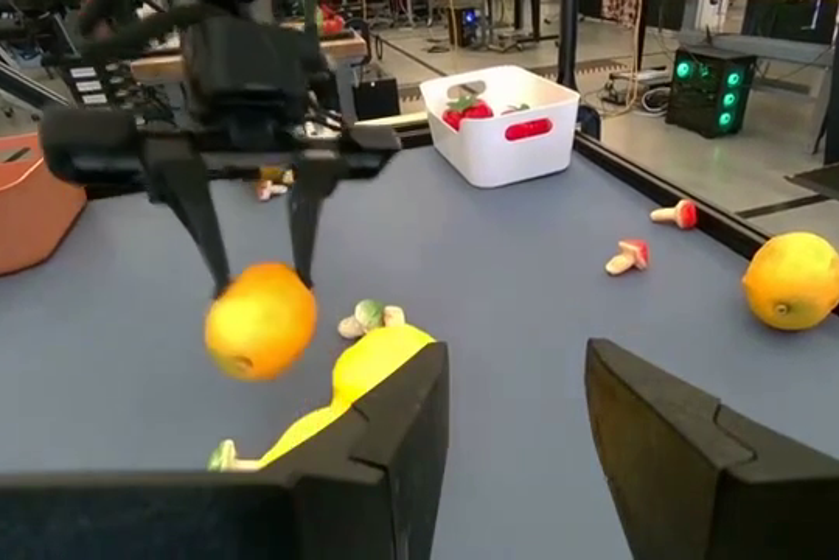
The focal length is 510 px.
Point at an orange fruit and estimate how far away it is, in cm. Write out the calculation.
Pixel: (260, 319)
Opposite edges: (219, 366), (302, 283)
Apparent size = √((302 − 219)² + (366 − 283)²) = 117 px
True size ≈ 6.0 cm
Distance from the camera = focal length × true size / apparent size = 510 × 6.0 / 117 = 26.2 cm
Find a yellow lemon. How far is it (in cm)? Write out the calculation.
Pixel: (796, 274)
Opposite edges: (761, 320), (828, 242)
Apparent size = √((828 − 761)² + (320 − 242)²) = 103 px
True size ≈ 6.4 cm
Distance from the camera = focal length × true size / apparent size = 510 × 6.4 / 103 = 31.7 cm
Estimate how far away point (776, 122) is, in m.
3.46
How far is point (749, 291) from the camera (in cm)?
33.0
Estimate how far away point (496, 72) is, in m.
0.68
